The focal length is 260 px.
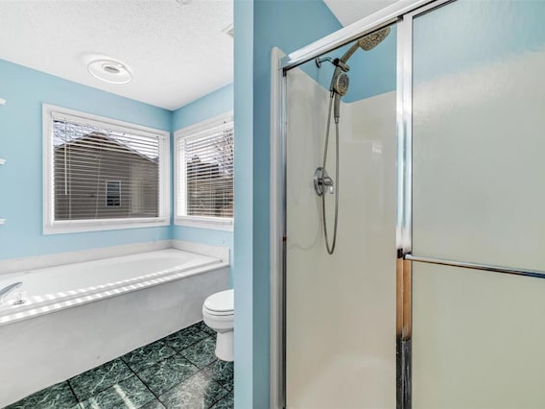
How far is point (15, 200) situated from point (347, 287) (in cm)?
282

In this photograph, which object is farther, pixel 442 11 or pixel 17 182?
pixel 17 182

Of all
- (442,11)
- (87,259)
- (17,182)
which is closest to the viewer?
(442,11)

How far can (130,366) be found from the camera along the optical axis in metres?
1.76

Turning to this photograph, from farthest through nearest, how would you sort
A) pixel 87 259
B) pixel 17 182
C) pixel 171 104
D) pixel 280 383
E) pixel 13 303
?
pixel 171 104, pixel 87 259, pixel 17 182, pixel 13 303, pixel 280 383

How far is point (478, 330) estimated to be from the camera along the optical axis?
1089mm

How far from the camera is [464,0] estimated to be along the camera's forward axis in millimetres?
945

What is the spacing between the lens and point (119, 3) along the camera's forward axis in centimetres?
158

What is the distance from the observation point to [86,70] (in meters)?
2.30

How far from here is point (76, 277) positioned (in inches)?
93.1

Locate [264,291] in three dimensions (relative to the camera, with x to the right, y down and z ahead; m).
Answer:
(-0.04, 0.41, 1.22)

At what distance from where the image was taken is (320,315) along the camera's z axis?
59.4 inches

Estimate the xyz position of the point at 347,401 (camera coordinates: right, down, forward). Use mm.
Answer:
(434, 1139, 1486)

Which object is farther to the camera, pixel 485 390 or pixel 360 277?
pixel 360 277

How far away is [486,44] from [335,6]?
3.58 feet

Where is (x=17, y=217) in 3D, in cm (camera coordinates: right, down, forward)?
(-221, 11, 221)

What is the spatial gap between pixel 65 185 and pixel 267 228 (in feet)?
7.86

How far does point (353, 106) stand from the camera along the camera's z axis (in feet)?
5.90

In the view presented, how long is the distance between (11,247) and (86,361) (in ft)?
4.28

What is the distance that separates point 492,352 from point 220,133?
265cm

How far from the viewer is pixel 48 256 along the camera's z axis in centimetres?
237

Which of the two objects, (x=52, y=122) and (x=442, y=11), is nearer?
(x=442, y=11)

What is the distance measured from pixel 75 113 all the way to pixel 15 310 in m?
1.87
